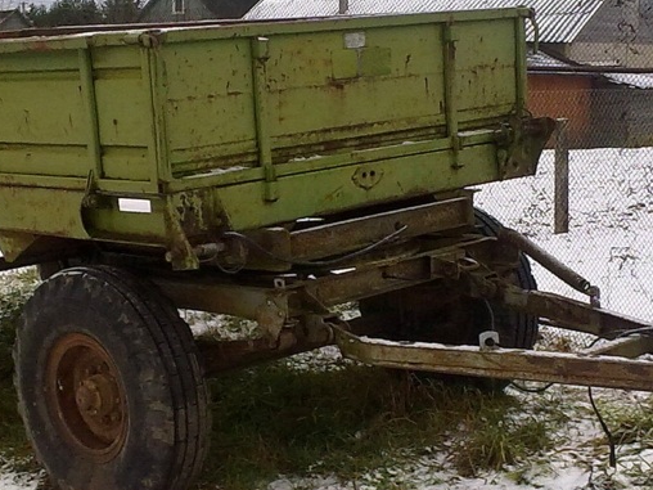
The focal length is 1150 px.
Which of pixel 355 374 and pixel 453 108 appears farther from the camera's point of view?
pixel 355 374

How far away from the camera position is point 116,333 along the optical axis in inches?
176

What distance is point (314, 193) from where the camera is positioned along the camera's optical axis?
4.62 metres

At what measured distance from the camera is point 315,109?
4.59 meters

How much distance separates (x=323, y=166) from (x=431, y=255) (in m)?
0.76

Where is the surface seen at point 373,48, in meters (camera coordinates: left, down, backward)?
(-0.19, -0.81, -4.76)

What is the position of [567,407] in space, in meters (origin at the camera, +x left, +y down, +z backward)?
(-1.19, 0.80, -5.71)

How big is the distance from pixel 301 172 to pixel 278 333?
0.64 m

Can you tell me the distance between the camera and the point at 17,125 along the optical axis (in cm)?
466

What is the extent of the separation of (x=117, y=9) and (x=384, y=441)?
98.1ft

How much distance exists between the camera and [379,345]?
451 centimetres

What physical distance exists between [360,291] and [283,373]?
162cm

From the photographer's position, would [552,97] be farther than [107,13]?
No

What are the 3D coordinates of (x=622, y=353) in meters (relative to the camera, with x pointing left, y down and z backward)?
(-1.14, 0.42, -4.46)

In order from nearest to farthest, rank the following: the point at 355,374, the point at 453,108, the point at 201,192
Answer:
the point at 201,192
the point at 453,108
the point at 355,374

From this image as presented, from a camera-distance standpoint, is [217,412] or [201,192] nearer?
[201,192]

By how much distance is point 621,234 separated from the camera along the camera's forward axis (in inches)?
411

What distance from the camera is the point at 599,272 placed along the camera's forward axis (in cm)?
869

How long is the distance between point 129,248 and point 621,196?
9.38 metres

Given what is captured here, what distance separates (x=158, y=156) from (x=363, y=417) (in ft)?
6.82

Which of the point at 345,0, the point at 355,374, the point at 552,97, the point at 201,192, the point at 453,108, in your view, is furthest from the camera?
the point at 552,97

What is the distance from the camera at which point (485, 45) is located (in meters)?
5.24

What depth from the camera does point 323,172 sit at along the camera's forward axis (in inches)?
182
